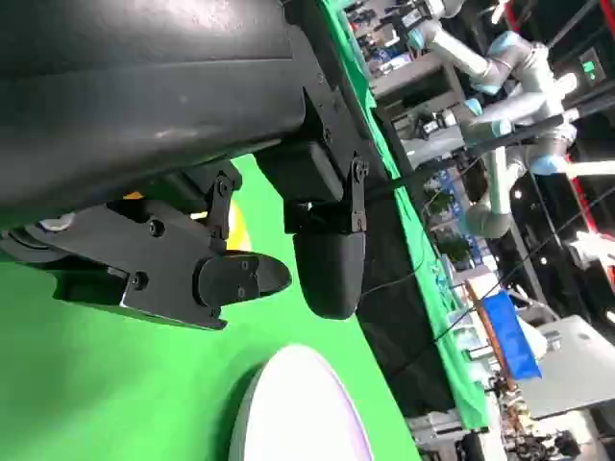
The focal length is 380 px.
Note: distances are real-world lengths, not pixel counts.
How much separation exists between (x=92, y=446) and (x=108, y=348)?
0.040 meters

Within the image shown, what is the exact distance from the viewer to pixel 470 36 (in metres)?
5.080

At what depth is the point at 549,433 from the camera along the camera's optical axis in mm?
4881

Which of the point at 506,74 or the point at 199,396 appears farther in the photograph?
the point at 506,74

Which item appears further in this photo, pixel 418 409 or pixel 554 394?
pixel 554 394

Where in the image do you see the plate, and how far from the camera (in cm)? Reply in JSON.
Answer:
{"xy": [299, 407], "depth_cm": 29.6}

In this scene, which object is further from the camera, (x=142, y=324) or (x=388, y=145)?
(x=388, y=145)

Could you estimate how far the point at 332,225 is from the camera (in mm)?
155

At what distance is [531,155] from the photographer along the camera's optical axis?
167.7cm

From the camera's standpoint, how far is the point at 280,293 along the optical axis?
35.9cm

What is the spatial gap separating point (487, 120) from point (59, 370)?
5.391 feet

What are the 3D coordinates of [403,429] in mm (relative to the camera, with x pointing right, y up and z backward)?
(133, -293, -553)

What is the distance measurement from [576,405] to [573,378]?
12.2cm

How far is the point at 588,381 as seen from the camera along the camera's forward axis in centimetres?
121.4

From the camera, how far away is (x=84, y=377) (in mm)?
154

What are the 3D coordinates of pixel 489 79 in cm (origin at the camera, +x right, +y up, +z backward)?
(78.8, 68.4, -167.3)

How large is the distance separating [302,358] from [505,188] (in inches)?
57.00

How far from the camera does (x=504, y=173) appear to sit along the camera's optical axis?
1477mm
